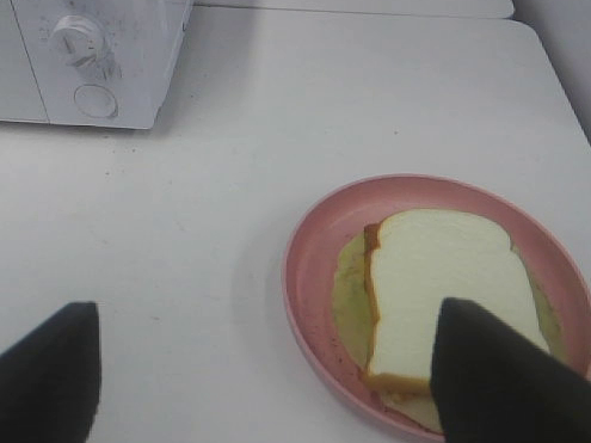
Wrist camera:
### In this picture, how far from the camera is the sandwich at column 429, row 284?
39.4 centimeters.

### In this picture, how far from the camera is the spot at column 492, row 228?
42.6 centimeters.

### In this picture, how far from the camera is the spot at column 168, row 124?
55.5 centimeters.

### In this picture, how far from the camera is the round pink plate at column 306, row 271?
44.1 centimeters.

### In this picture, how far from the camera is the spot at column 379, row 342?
36.2 centimeters.

